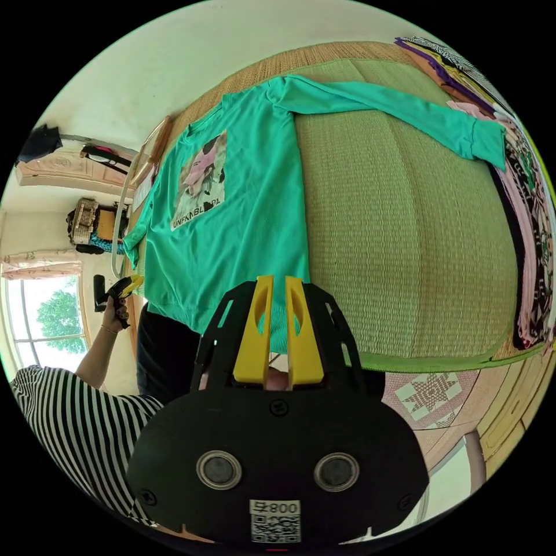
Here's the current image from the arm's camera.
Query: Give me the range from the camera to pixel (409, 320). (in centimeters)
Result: It's about 13.8 cm away.
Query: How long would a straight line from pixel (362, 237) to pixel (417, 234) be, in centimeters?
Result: About 6.5 cm apart.
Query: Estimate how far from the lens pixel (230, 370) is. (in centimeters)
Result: Approximately 6.0 cm.
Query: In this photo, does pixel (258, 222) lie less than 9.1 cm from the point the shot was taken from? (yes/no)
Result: No.
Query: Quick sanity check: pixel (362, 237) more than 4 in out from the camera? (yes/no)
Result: Yes.
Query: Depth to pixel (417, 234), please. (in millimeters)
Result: It's 133 mm away.
